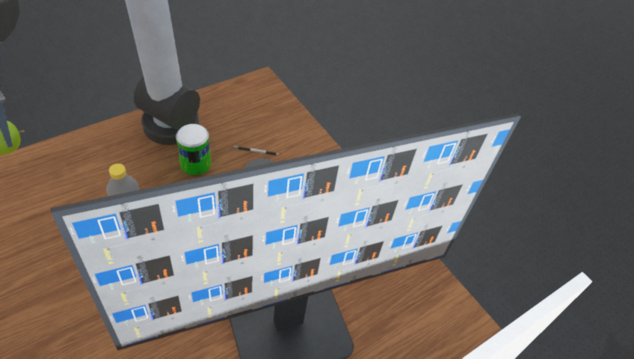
The depth of the pencil at <256, 150> is 136 cm.
The depth of pixel <440, 196> is 84 cm.
The distance between the lens and the monitor at <278, 238> is 77 cm.
The can at <194, 149> has a depth from the camera of 122 cm.
Taking depth into account, pixel <103, 330> and the can at <194, 149> are 43 cm apart.
